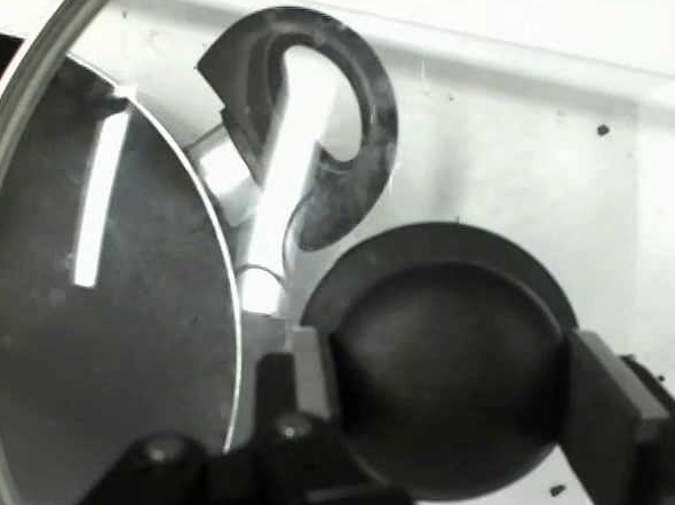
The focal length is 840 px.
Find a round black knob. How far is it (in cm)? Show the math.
Location: (445, 362)
Edges: (406, 225), (499, 489)
Size in pixels = sqrt((499 - 406)^2 + (489 - 225)^2) = 280 px
Physical size ≈ 5.7 cm
Depth = focal length * physical size / size in pixels = 840 * 5.7 / 280 = 17.1 cm
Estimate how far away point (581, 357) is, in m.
0.155
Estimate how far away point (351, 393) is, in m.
0.161
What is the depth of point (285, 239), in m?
0.237
